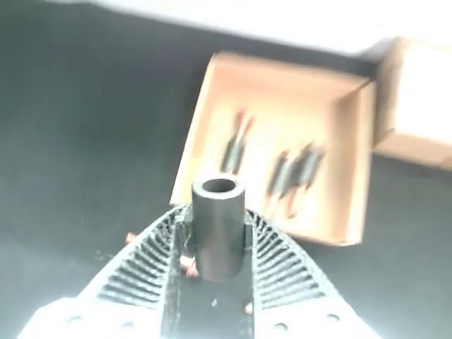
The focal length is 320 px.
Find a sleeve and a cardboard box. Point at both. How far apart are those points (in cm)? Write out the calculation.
Sleeve: pixel (218, 240), depth ≈ 11.7 cm
Cardboard box: pixel (282, 69), depth ≈ 30.9 cm
Difference in the image plane ≈ 13.3 cm
Depth difference = 30.9 - 11.7 = 19.2 cm
Straight-line distance = √(difference in the image plane² + depth difference²) = √(13.3² + 19.2²) = 23.4 cm
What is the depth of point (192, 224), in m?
0.121
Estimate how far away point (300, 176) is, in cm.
30.5
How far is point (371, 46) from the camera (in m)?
0.346
